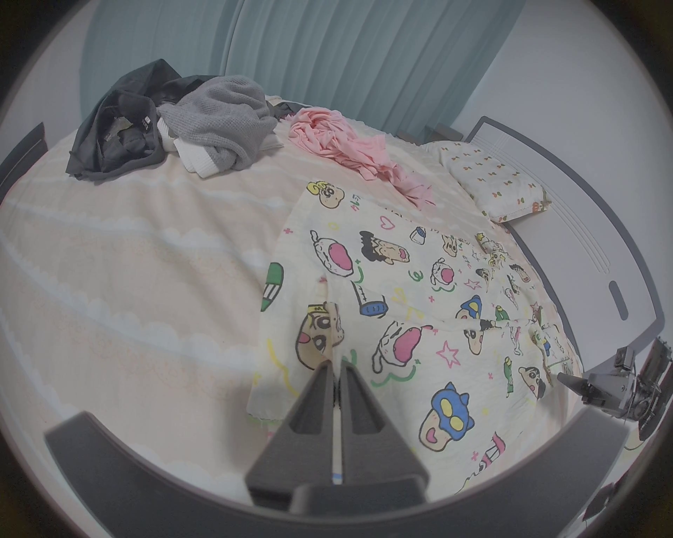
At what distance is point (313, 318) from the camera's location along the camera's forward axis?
0.114m

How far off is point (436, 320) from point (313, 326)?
105 mm

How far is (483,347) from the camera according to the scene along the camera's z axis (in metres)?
0.145

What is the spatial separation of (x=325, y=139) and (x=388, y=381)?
14.56 inches

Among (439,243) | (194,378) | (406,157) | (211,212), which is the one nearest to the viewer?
(194,378)

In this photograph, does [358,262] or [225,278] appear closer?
[225,278]

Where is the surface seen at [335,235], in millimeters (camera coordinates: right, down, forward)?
(0, -33, 177)

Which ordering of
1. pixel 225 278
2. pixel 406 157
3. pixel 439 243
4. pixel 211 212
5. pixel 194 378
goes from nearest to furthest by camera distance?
1. pixel 194 378
2. pixel 225 278
3. pixel 211 212
4. pixel 439 243
5. pixel 406 157

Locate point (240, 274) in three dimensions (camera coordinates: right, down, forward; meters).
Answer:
(-0.067, 0.004, 0.119)

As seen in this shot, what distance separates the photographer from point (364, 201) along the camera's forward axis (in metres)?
0.222

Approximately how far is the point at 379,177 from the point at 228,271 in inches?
12.71

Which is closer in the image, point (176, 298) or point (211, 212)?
point (176, 298)

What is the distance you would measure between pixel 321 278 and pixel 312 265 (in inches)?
0.53

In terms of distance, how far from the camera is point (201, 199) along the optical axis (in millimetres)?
146

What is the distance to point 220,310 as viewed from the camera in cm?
10.3

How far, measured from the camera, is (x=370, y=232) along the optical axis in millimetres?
202

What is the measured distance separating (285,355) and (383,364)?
2.38 inches

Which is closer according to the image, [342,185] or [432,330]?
[432,330]

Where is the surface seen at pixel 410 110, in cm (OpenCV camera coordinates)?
(57.4, -121.3, 104.3)

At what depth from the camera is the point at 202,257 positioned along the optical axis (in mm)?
115

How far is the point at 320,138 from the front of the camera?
0.300 m

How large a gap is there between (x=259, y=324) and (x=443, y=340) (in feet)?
0.459

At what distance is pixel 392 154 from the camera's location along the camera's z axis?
0.523 meters
